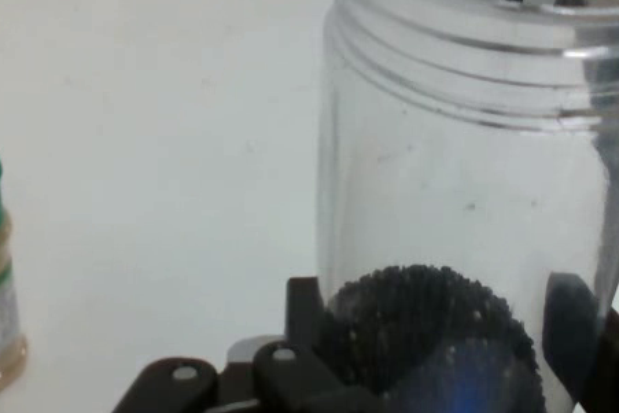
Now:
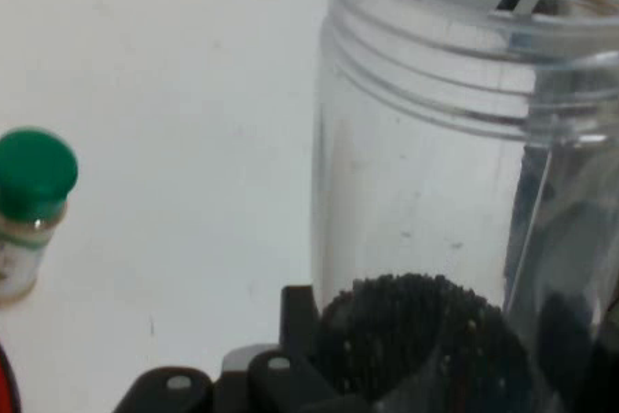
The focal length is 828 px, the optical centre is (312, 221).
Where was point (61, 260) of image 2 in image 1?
[59, 326]
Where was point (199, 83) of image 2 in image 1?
[191, 123]
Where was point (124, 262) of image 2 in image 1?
[138, 311]
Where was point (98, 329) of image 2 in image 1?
[118, 389]
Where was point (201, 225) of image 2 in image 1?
[224, 253]
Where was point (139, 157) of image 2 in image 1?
[135, 205]
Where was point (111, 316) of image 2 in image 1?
[133, 371]
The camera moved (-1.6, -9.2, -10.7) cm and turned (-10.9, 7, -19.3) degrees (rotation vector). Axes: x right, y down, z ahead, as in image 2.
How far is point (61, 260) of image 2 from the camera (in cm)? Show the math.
Same point in image 1: (59, 326)
Lens distortion: small
With the camera's turn undone = (59, 326) rotated by (10.9, -7, 19.3) degrees = (-51, 60)
Disparity in y = 60 − 260 = -200 px
Pixels from centre = 60 − 221 = -161 px
Depth = (focal length × move down − pixels from centre × move ahead) ÷ disparity = (828 × (-9.2) − (-161) × (-10.7)) ÷ (-200) = (-7617.6 − 1722.7) ÷ (-200) = -9340.3 ÷ (-200) = 46.7 cm
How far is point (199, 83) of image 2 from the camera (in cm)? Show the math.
Same point in image 1: (191, 123)
Lens distortion: small
With the camera's turn undone = (191, 123) rotated by (10.9, -7, 19.3) degrees = (149, -99)
Disparity in y = -99 − 83 = -182 px
Pixels from centre = -99 − 221 = -320 px
Depth = (focal length × move down − pixels from centre × move ahead) ÷ disparity = (828 × (-9.2) − (-320) × (-10.7)) ÷ (-182) = (-7617.6 − 3424) ÷ (-182) = -11041.6 ÷ (-182) = 60.7 cm
